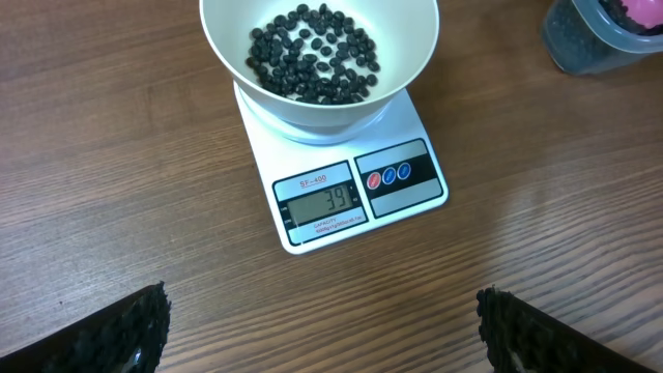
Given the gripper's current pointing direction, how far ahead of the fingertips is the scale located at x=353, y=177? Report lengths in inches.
7.5 in
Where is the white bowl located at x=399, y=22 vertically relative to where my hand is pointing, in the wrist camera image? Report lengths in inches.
2.9 in up
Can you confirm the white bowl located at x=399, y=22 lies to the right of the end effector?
yes
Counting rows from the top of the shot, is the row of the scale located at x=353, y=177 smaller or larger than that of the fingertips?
smaller
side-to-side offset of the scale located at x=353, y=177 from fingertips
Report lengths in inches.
0.7 in right
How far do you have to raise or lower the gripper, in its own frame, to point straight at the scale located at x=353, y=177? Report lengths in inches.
1.8 in down
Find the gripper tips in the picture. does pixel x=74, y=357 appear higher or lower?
lower
